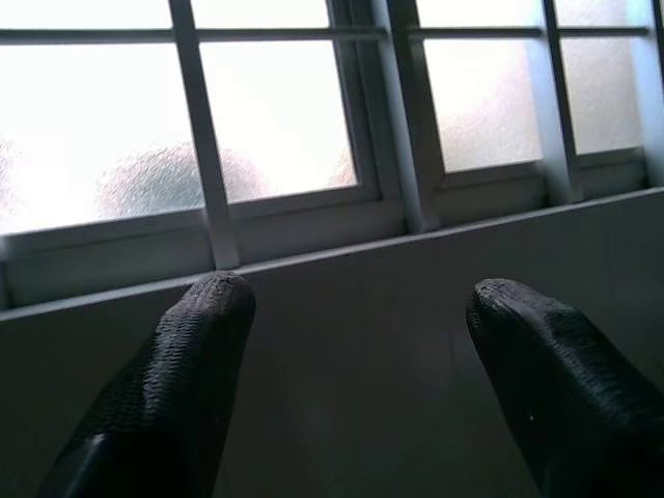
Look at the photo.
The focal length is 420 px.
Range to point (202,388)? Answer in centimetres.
7 cm.
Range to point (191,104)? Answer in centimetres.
36 cm.
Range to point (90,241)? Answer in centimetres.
34 cm.
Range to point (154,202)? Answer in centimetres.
36 cm.
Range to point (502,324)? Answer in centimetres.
8 cm.
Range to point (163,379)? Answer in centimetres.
6 cm.
